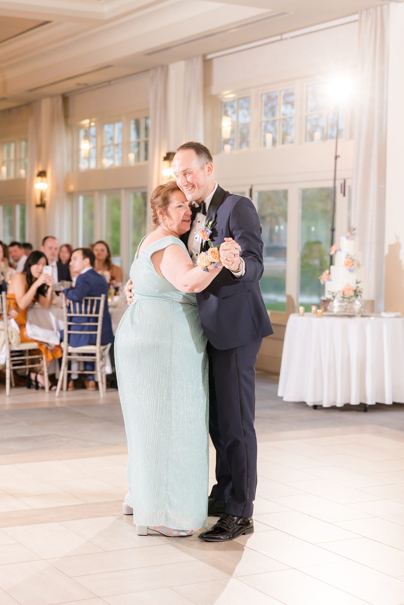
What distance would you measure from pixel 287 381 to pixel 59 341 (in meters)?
2.36

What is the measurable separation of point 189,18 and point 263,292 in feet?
11.4

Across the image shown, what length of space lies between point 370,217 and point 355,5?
2.12 m

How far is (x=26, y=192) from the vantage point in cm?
1455

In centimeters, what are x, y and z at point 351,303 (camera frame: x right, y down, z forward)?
(139, 1, 711)

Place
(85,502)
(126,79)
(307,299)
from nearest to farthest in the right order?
(85,502) < (307,299) < (126,79)

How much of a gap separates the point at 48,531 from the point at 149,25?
24.4ft

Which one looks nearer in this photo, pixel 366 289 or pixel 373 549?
pixel 373 549

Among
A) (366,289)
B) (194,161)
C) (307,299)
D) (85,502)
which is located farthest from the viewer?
(307,299)

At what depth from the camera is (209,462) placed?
4719mm

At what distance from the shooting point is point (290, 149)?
356 inches

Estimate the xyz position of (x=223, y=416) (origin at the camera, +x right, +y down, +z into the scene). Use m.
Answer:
(0.10, 0.52, 3.47)

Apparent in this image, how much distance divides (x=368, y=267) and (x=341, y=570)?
16.4 feet

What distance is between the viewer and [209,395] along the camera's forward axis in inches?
142

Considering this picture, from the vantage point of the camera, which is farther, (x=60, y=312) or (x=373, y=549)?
(x=60, y=312)

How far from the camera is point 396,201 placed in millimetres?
7488

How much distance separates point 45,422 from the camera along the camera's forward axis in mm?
6207

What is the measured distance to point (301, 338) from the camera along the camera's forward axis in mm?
6879

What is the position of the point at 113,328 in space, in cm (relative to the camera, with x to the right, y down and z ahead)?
(-96, 28, 829)

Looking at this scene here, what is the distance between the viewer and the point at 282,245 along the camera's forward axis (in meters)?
9.52

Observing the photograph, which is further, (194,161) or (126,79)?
(126,79)

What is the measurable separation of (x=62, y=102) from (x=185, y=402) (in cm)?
1115

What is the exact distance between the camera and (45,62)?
1186cm
